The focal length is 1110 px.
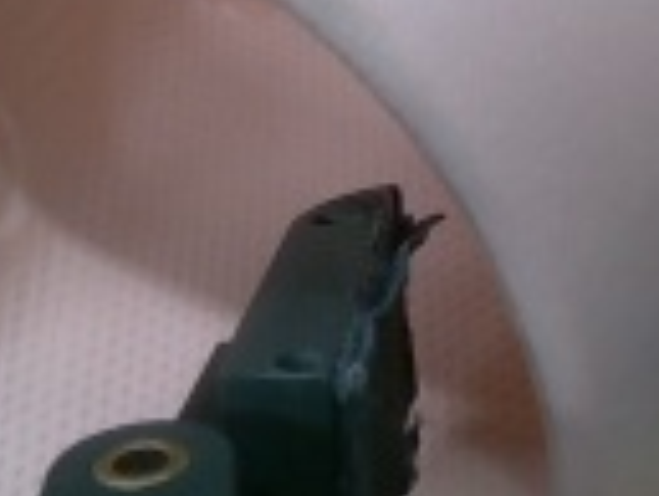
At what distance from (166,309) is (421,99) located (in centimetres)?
8.5

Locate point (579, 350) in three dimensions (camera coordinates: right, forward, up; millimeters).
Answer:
(17, 72, -7)

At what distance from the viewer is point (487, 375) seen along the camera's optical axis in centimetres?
12.6

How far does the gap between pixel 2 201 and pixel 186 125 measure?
2.6 centimetres

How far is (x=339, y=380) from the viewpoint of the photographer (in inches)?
2.86

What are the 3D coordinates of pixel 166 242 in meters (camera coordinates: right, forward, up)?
(-0.020, 0.150, 0.001)

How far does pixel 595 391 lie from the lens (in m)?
0.074

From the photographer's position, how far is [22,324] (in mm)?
146

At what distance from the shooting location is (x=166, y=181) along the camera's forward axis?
0.499ft

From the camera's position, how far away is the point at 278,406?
0.239 ft

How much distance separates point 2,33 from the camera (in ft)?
0.431

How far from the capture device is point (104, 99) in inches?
5.79

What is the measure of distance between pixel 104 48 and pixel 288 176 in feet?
0.093

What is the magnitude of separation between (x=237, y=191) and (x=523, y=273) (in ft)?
0.284

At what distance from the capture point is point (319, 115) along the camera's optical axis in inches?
6.15

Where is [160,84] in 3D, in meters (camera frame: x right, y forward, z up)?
(-0.022, 0.152, 0.022)
